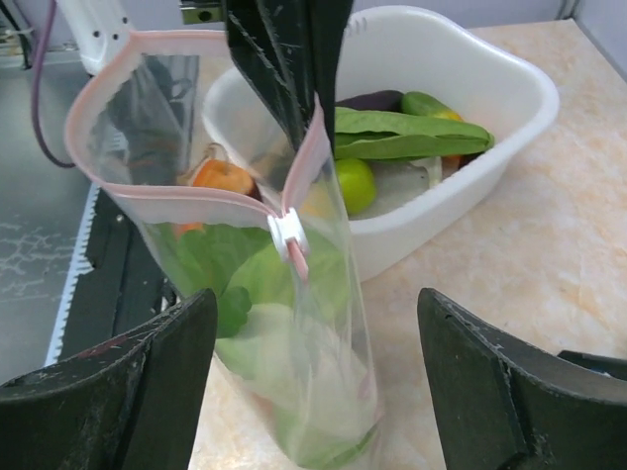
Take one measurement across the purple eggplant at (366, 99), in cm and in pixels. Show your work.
Actual span ≈ 7.5 cm
Edges: (348, 98), (400, 101)
Span in the image = √((400 − 348)² + (101 − 98)²) = 52 px
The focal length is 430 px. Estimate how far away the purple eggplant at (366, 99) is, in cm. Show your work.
Depth = focal length × actual span / span in the image = 430 × 7.5 / 52 = 62.0 cm
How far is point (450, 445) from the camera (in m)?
0.11
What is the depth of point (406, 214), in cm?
36.5
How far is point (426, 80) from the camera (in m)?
0.60
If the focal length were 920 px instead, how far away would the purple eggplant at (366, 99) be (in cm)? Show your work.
Depth = focal length × actual span / span in the image = 920 × 7.5 / 52 = 132.7 cm
